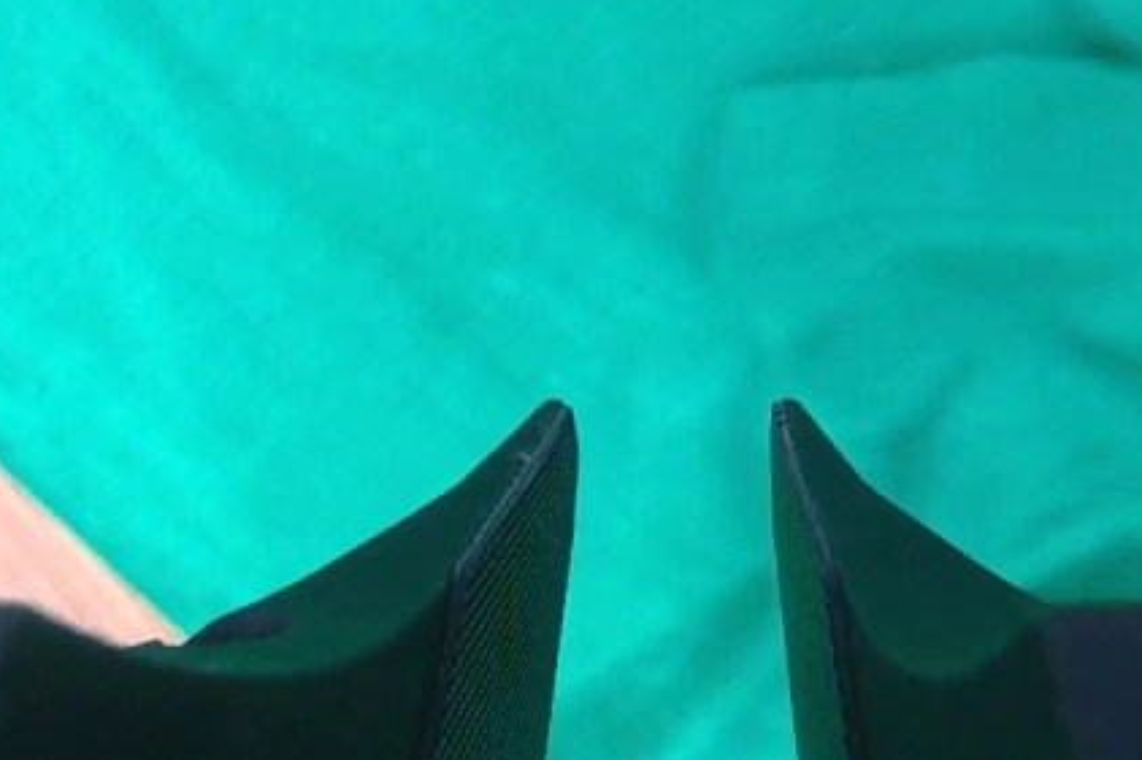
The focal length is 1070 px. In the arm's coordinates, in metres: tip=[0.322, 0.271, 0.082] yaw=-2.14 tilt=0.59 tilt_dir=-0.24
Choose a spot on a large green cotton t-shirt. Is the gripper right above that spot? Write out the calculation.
Large green cotton t-shirt: at (1008, 50)
Spot straight below the gripper: (750, 282)
Gap right in the image ≈ 0.046 m
Gap up in the image ≈ 0.046 m
Image right, in the arm's axes = (cos(yaw), sin(yaw)) = (cos(-2.14), sin(-2.14)) = (-0.539, -0.842)
Image up, in the arm's axes = (-sin(yaw), cos(yaw)) = (0.842, -0.539)
Move = gap right * image right + gap up * image up = 0.046 * (-0.539, -0.842) + 0.046 * (0.842, -0.539) = (0.014, -0.064) m
Target = tip + move = (0.322, 0.271) + (0.014, -0.064) = (0.336, 0.207) m
Length of the move = sqrt(0.014^2 + (-0.064)^2) = 0.066 m
Lined up (within 0.02 m)? 0.066 >= 0.02, so no
